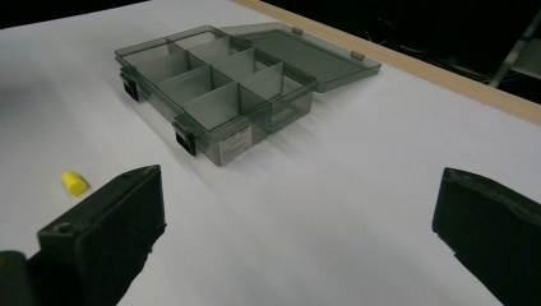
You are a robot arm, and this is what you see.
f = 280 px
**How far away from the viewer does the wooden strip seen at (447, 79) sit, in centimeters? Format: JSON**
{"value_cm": 39.5}

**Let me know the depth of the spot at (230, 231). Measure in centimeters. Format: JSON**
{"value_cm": 20.4}

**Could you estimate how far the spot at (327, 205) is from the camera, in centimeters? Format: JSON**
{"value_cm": 22.2}

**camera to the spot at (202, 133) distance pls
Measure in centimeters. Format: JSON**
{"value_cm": 22.8}

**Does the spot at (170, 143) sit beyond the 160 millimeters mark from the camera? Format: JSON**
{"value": true}

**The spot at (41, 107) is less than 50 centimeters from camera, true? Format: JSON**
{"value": true}

